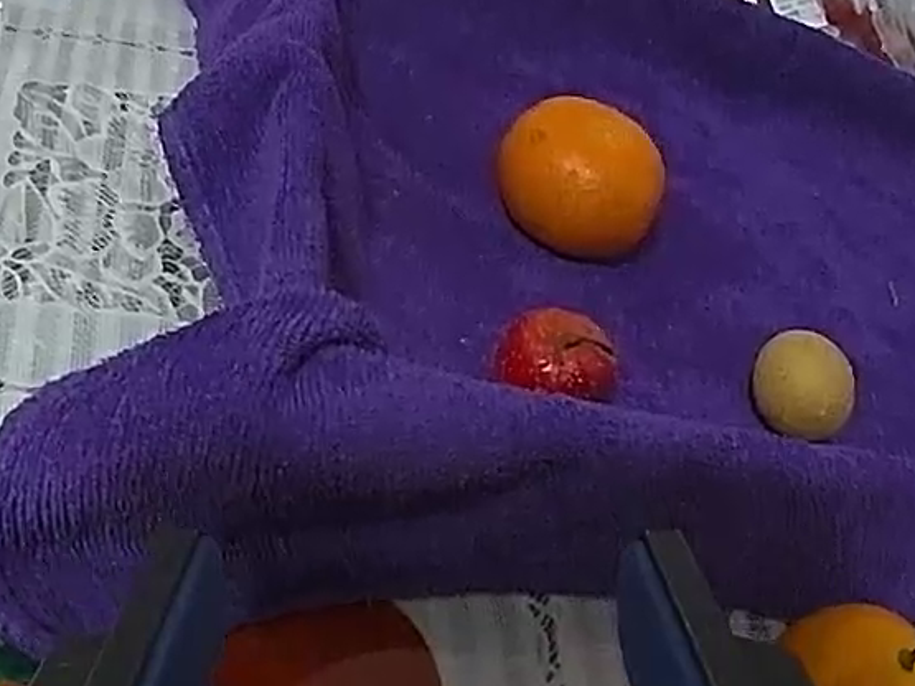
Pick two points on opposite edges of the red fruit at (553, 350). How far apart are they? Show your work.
Real span ≈ 2.2 cm
Opposite edges: (499, 342), (616, 361)
Span in pixels = √((616 − 499)² + (361 − 342)²) = 119 px
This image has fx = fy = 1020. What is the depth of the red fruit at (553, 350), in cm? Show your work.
Depth = focal length × real span / span in pixels = 1020 × 2.2 / 119 = 18.9 cm
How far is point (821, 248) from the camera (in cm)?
28.9
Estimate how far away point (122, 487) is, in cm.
13.2
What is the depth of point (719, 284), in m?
0.25
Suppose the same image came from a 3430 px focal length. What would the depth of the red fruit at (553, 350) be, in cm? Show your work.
Depth = focal length × real span / span in pixels = 3430 × 2.2 / 119 = 63.4 cm
